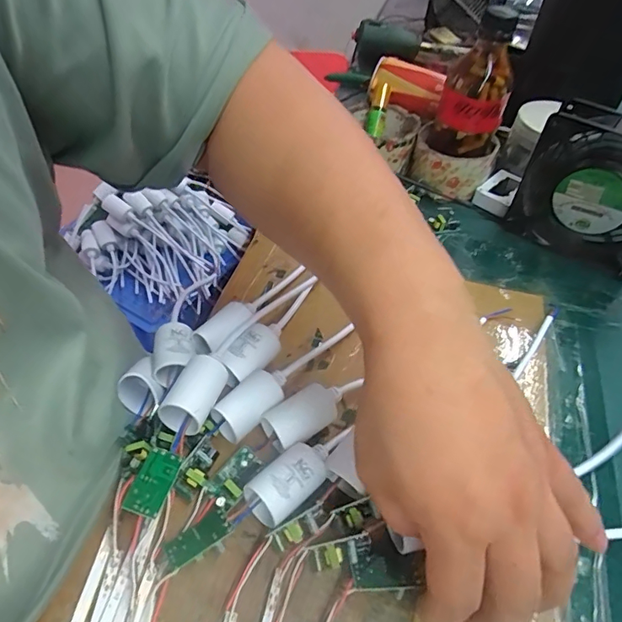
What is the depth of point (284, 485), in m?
0.26
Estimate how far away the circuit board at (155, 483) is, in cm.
26.7
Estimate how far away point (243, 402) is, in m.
0.29
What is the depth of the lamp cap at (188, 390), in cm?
29.1
